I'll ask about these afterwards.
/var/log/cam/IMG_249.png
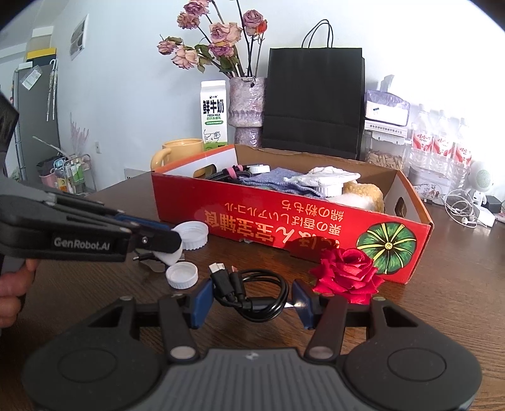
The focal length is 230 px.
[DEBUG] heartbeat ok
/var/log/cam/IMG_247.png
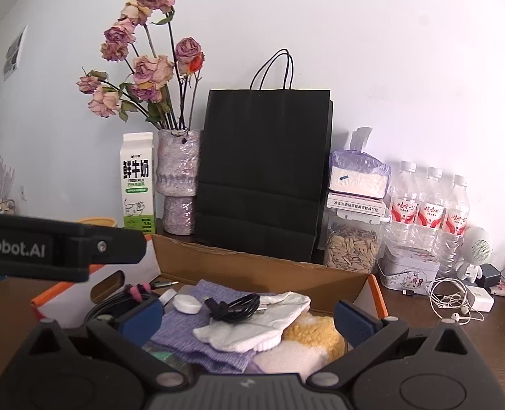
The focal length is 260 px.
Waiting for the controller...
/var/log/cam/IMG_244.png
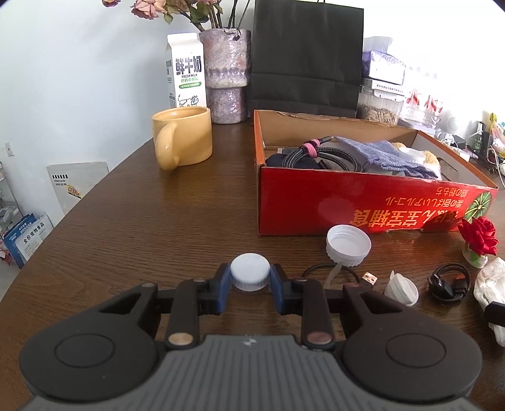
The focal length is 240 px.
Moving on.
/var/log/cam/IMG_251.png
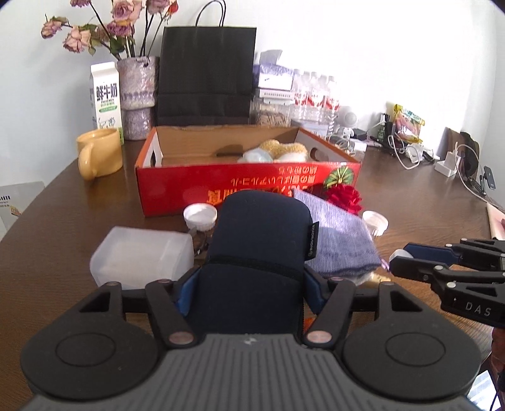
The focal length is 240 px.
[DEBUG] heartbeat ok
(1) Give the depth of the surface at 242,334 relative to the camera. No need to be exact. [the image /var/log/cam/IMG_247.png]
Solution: ~196 millimetres
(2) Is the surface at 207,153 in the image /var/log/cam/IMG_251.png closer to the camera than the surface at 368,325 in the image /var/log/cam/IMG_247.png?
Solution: no
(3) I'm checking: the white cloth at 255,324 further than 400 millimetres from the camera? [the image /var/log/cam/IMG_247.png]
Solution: no
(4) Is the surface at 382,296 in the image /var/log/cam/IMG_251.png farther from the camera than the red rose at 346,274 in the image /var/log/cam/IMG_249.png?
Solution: no
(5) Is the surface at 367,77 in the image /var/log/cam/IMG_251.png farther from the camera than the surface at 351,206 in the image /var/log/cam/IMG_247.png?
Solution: yes
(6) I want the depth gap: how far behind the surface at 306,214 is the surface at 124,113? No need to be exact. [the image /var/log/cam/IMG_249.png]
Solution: ~822 millimetres
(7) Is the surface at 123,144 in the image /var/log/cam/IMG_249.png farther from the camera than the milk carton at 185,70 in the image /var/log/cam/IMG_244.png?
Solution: yes
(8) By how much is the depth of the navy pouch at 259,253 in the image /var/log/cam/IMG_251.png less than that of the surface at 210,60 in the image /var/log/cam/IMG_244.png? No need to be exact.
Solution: 331 millimetres
